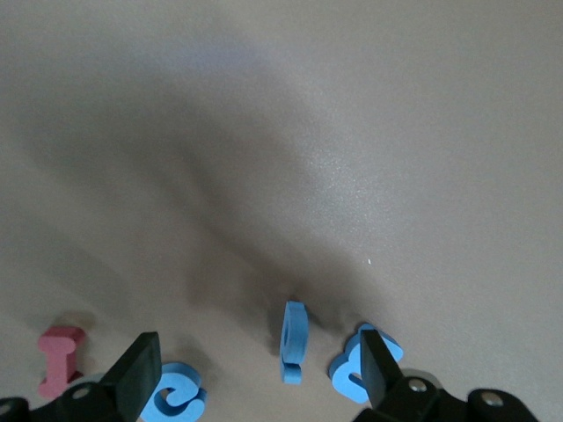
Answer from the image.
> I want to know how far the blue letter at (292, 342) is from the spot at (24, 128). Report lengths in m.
approx 0.143 m
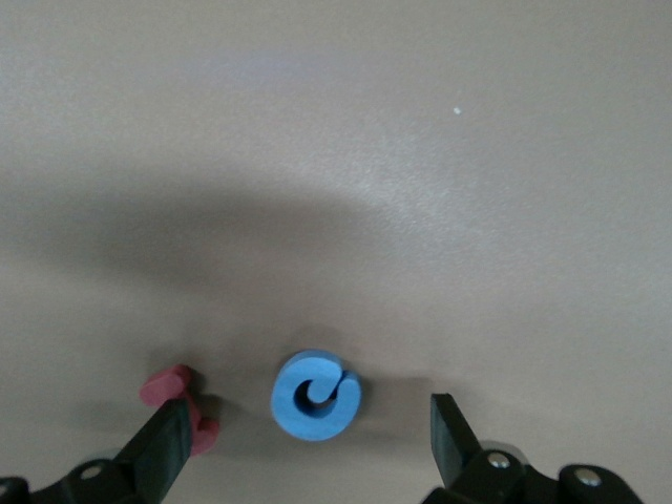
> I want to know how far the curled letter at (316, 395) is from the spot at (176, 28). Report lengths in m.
approx 0.133 m
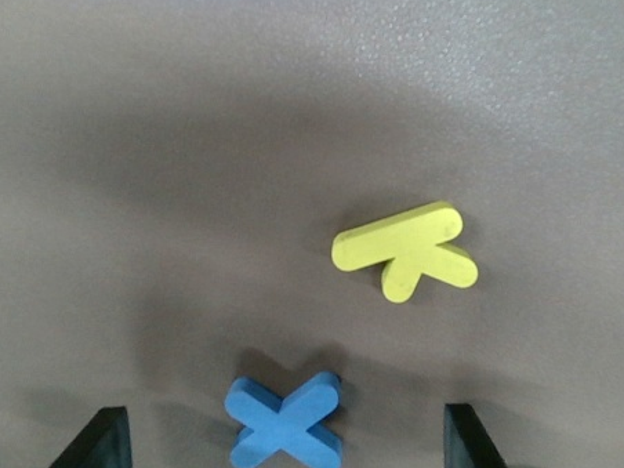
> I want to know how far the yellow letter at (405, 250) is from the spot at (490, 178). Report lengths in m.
approx 0.028 m
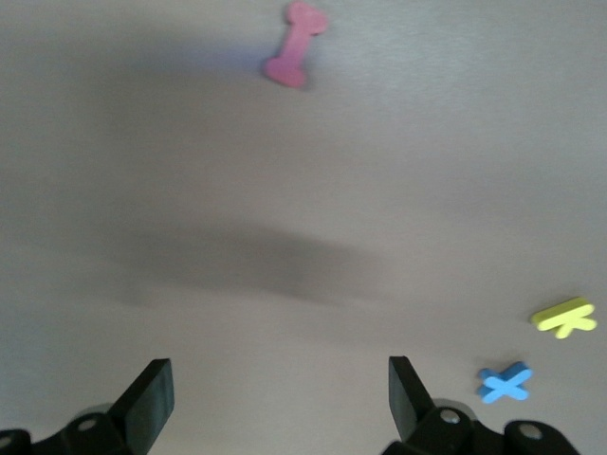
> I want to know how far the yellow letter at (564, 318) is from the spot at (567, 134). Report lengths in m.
approx 0.113 m
